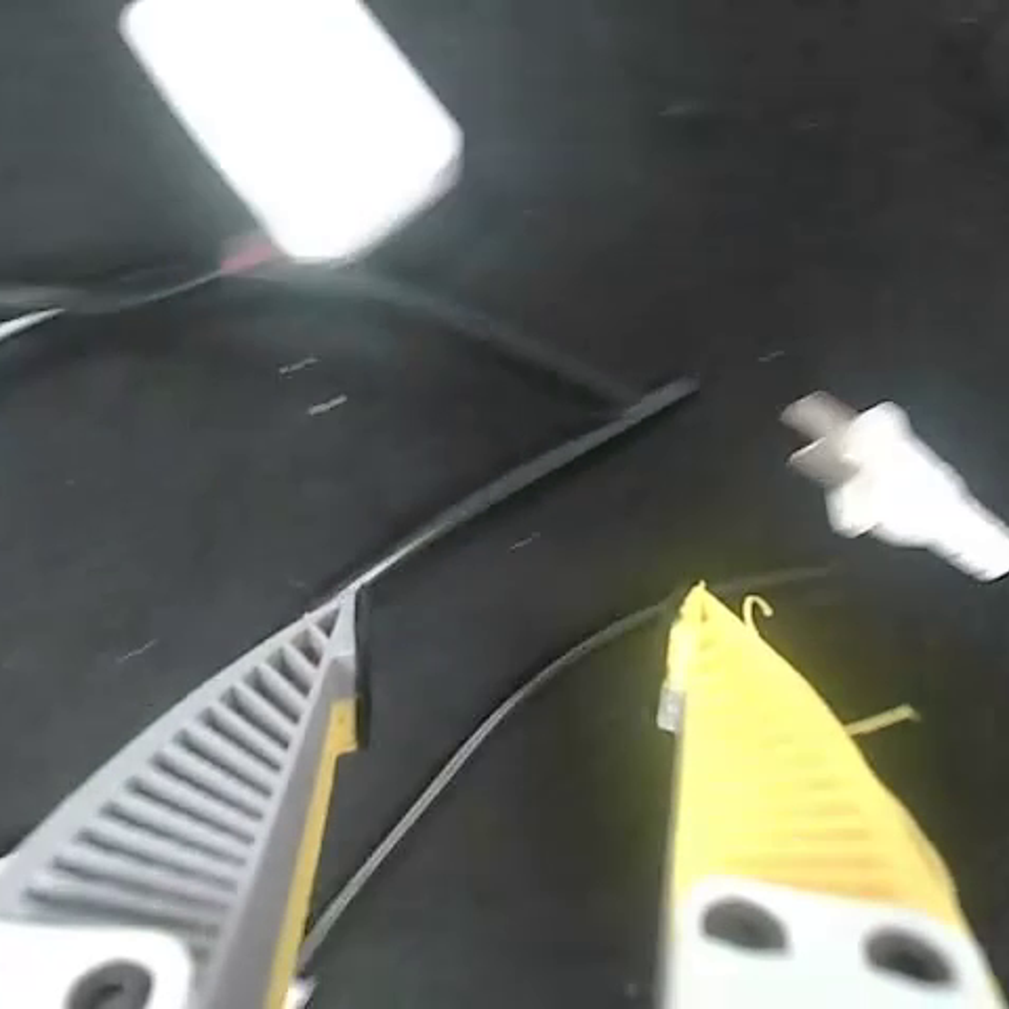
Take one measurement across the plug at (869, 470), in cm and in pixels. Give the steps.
Physical size ≈ 4.7 cm
Endpoints: (803, 399), (960, 569)
Size in pixels = √((960 - 803)² + (569 - 399)²) = 231 px
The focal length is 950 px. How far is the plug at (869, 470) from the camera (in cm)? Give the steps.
Distance from the camera = focal length × physical size / size in pixels = 950 × 4.7 / 231 = 19.3 cm
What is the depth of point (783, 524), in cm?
18.7
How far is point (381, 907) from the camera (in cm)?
18.4
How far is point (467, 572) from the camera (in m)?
0.182
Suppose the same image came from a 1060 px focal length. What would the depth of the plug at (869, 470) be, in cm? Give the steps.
Distance from the camera = focal length × physical size / size in pixels = 1060 × 4.7 / 231 = 21.6 cm
